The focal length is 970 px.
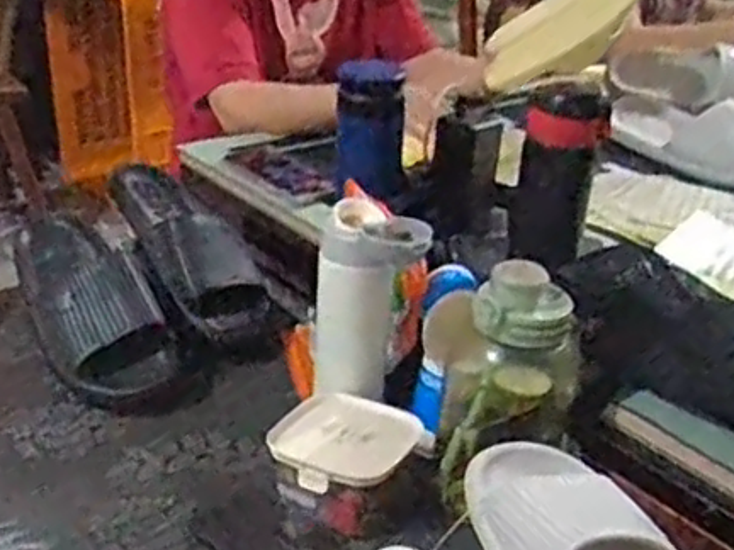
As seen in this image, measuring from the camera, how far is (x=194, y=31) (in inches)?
57.70

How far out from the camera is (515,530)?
615 millimetres

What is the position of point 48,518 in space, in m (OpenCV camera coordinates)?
(-0.257, 0.197, 0.772)

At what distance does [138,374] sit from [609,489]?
479mm

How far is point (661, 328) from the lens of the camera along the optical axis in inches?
31.19

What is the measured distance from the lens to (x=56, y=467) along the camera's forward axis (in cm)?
83.5

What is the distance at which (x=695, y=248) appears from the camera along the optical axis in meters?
1.15

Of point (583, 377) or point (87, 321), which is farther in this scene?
point (87, 321)

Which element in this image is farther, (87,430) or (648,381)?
(87,430)

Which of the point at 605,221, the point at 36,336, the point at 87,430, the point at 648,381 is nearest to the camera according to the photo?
the point at 648,381

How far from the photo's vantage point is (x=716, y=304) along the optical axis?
777 millimetres

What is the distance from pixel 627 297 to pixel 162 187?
1.876 feet

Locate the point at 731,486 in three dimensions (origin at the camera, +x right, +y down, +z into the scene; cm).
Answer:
(27.3, 15.8, 71.2)

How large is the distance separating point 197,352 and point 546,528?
0.46 m

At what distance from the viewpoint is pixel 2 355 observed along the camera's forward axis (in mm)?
959

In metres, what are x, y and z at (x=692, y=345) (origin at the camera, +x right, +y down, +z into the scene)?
(0.261, 0.057, 0.775)

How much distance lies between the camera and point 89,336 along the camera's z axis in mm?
938

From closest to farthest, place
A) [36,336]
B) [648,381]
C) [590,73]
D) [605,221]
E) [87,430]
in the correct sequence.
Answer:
[648,381] < [87,430] < [36,336] < [605,221] < [590,73]

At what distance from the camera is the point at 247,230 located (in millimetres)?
1179

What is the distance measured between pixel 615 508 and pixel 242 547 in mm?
297

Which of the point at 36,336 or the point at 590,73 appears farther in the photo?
the point at 590,73

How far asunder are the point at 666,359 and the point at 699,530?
140 millimetres

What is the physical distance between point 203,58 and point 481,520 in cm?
101.1
